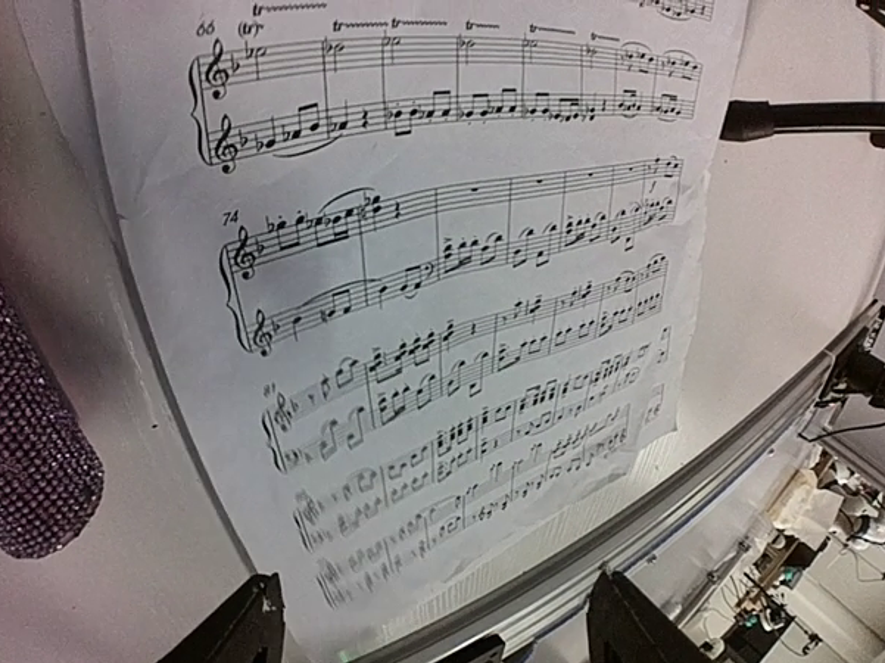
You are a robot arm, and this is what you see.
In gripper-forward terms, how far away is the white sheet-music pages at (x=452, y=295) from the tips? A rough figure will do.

~9 centimeters.

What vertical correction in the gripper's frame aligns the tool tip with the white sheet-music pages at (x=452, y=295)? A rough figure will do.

4 centimeters up.

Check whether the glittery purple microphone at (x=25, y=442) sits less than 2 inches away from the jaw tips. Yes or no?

No.

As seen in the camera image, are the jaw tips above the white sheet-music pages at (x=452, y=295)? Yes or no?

No.

